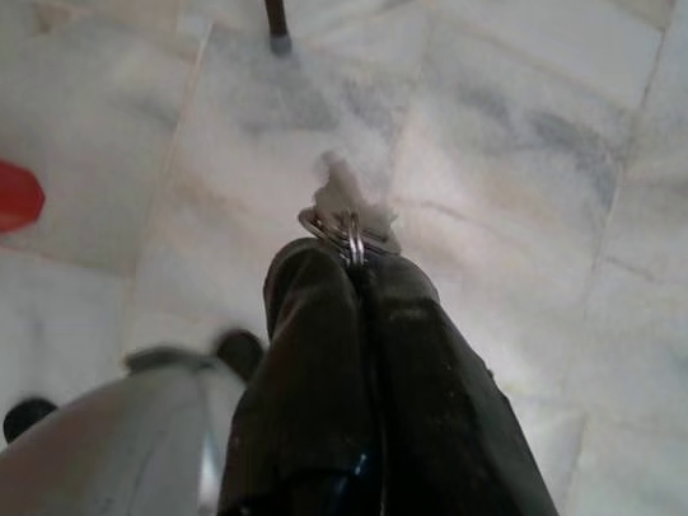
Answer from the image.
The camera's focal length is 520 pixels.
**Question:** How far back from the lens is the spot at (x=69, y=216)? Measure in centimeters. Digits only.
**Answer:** 62.4

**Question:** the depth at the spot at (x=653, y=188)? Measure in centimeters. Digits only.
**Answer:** 66.9

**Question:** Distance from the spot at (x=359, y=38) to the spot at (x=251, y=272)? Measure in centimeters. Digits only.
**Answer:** 32.7

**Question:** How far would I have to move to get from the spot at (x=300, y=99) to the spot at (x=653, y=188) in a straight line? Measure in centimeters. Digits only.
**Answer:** 47.4

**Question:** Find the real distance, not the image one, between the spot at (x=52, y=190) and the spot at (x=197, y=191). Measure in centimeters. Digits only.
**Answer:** 17.9

